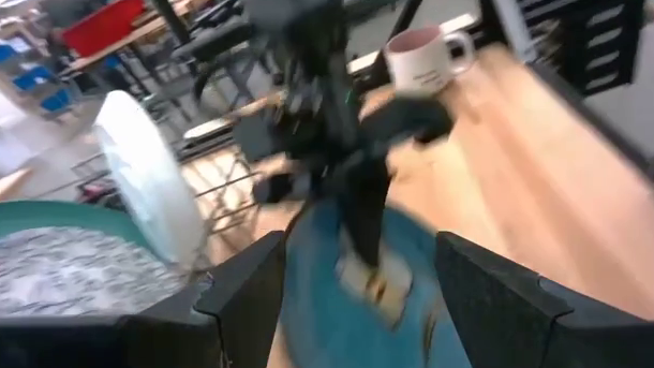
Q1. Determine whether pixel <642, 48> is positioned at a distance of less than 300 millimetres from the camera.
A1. no

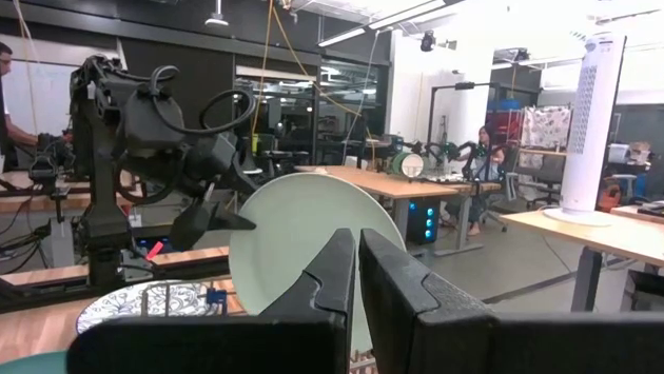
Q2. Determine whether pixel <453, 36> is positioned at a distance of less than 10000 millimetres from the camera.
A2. yes

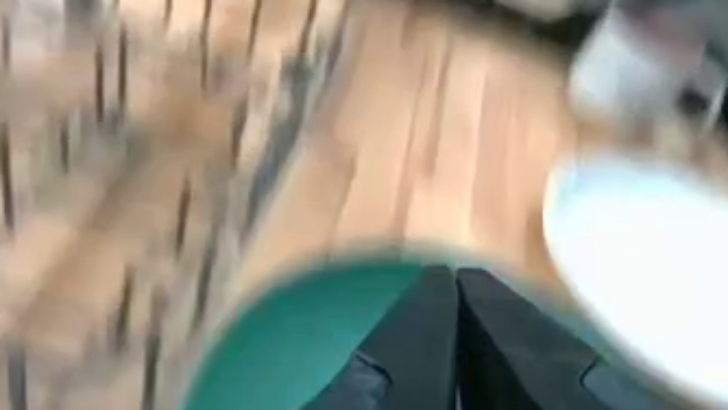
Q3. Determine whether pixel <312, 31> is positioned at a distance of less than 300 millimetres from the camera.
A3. no

